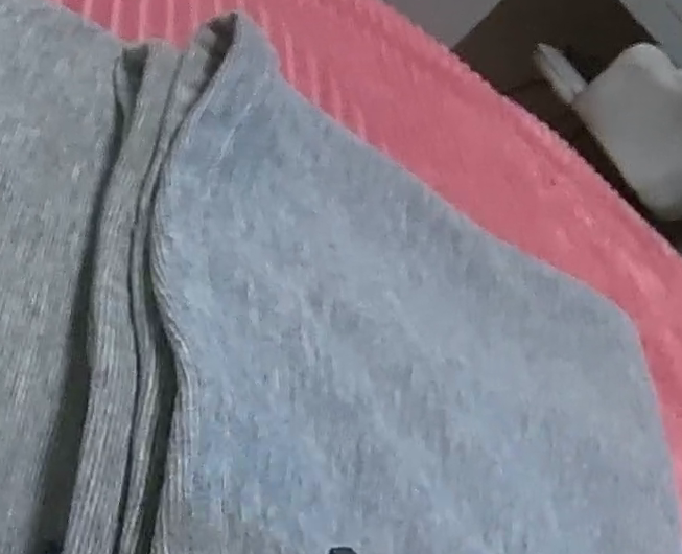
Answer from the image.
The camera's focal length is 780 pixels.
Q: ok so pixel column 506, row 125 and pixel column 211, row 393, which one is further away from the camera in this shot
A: The more distant is pixel column 506, row 125.
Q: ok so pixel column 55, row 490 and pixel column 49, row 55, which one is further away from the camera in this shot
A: The more distant is pixel column 49, row 55.
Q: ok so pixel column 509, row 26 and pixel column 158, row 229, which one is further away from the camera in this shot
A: The more distant is pixel column 509, row 26.
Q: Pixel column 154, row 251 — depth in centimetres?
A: About 18 centimeters from the camera.
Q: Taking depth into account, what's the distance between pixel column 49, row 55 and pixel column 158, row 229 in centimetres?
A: The distance is about 8 centimeters.
